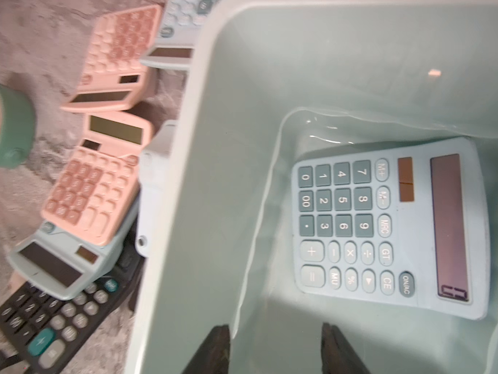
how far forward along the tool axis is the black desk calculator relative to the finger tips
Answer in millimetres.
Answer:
115 millimetres
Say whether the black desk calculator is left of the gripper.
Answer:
Yes
